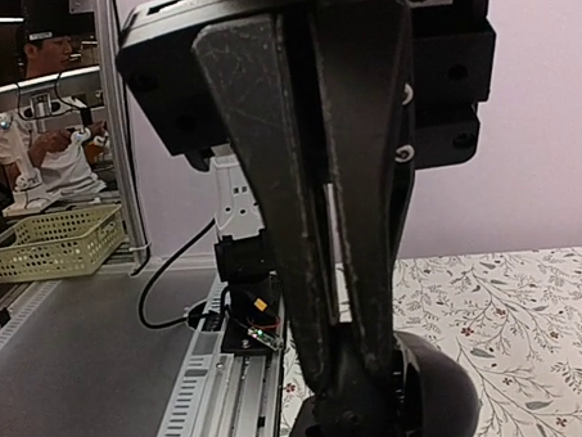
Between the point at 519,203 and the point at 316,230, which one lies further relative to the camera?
the point at 519,203

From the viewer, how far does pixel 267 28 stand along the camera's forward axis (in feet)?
0.285

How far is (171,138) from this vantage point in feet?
0.436

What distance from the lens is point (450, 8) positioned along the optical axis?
0.350ft

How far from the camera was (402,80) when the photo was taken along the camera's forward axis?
0.080 meters

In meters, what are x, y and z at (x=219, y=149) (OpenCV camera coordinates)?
(-0.024, -0.023, 0.142)

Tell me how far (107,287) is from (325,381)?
77.7 centimetres

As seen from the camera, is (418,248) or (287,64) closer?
(287,64)

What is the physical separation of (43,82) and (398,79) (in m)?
0.929

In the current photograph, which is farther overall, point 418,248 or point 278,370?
point 418,248

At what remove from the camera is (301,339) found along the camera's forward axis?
75 millimetres

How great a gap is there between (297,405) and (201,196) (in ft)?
1.521

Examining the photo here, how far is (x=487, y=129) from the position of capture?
73.5 cm

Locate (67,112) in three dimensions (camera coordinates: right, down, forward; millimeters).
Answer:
(-478, -228, 838)

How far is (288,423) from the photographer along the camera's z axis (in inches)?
16.89

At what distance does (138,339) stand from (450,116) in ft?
1.904

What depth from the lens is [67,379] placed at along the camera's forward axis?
1.691 ft

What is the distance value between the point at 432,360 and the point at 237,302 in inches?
21.00

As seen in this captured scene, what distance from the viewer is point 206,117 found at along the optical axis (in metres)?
0.128

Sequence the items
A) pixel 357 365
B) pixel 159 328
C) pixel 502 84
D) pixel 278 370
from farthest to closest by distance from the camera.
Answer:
pixel 502 84
pixel 159 328
pixel 278 370
pixel 357 365

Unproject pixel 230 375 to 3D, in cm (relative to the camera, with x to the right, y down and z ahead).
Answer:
(-7.6, 19.1, 51.1)

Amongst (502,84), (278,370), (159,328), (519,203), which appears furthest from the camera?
(519,203)

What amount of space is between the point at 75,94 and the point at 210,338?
0.599 metres
